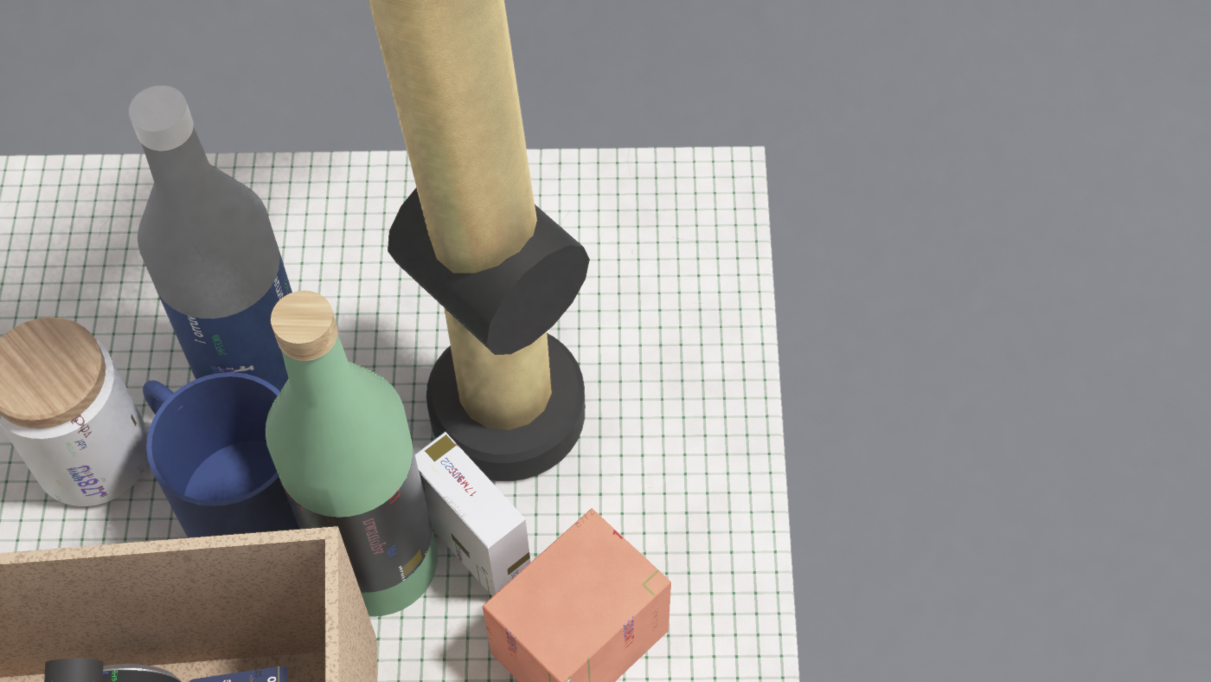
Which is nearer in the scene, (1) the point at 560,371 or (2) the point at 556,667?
(2) the point at 556,667

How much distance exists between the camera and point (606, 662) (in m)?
1.028

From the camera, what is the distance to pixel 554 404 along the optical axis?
44.43 inches

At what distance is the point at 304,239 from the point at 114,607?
1.099 ft

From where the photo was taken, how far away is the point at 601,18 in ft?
8.239

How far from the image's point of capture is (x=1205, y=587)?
6.791 feet

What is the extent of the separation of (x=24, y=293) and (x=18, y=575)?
0.325 meters

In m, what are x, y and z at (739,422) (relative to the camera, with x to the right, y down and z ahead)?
(0.088, 0.054, 1.160)

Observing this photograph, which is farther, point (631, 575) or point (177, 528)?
point (177, 528)

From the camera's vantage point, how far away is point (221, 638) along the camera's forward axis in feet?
3.437

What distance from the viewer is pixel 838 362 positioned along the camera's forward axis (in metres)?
2.226

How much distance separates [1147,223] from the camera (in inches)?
91.60

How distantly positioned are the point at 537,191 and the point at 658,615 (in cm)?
35.0

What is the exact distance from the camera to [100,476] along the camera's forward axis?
1.101m

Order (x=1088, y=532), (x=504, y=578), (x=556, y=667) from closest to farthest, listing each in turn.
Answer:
(x=556, y=667)
(x=504, y=578)
(x=1088, y=532)

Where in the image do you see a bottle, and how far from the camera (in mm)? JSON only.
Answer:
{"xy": [208, 247], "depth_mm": 985}

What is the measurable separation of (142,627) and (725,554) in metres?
0.359

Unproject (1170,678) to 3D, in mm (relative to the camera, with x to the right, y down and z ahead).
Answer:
(648, 387, 2014)
